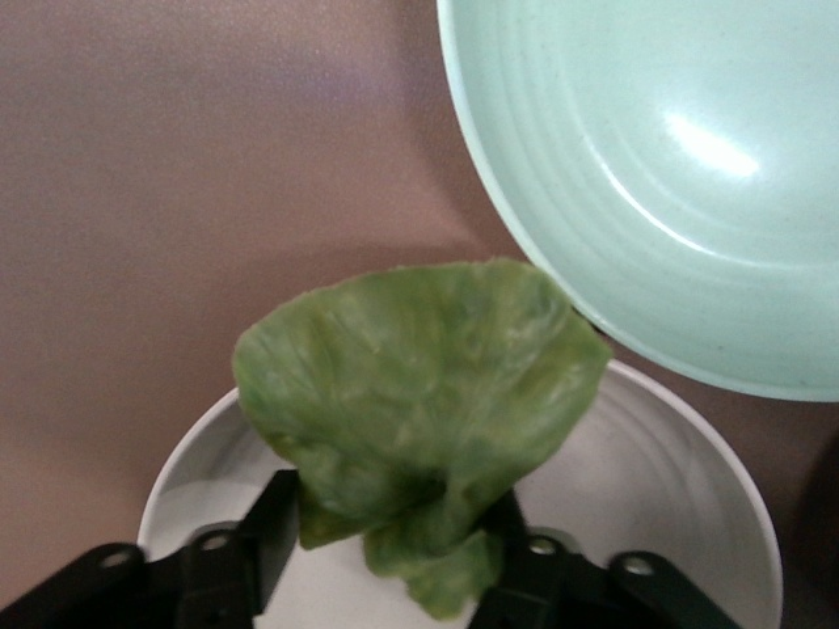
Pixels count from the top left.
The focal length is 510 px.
**Question:** What are the coordinates, in inches, of the lettuce in a camera-centered frame with axes x right, y down, z forward?
**Answer:** (-0.1, 0.6, 4.8)

